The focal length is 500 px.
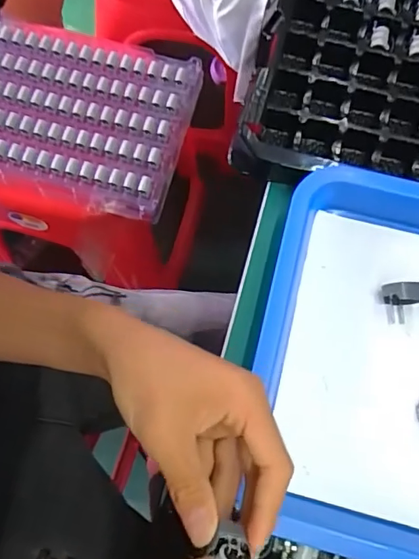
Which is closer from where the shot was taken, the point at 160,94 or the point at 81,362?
the point at 81,362

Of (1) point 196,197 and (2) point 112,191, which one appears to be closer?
(2) point 112,191

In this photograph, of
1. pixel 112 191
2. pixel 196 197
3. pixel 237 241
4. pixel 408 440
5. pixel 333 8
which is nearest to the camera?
pixel 408 440

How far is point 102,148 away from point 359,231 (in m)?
0.388

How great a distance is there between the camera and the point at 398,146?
0.406 m

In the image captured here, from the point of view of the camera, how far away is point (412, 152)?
407 millimetres

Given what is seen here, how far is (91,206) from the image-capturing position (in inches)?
25.59

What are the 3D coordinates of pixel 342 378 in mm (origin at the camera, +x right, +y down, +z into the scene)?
(98, 73, 373)

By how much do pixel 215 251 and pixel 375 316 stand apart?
3.158 feet

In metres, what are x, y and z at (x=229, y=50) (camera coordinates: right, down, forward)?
(0.029, -0.326, 0.701)

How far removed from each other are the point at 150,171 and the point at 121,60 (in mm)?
174

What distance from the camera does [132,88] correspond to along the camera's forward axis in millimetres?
667

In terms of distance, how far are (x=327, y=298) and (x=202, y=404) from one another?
164 mm

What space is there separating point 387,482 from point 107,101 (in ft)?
1.829

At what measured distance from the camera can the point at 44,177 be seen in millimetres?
635

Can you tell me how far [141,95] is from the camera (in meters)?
0.669

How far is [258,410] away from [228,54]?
23.29 inches

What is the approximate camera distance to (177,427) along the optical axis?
0.259 metres

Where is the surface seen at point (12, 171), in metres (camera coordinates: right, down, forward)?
(-0.257, -0.141, 0.635)

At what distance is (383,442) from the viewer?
0.362 metres

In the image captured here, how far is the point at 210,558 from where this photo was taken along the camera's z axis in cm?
23.9

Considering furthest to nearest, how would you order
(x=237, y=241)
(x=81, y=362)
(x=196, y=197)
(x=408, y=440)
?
(x=237, y=241) → (x=196, y=197) → (x=408, y=440) → (x=81, y=362)

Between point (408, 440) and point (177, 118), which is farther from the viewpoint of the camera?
point (177, 118)
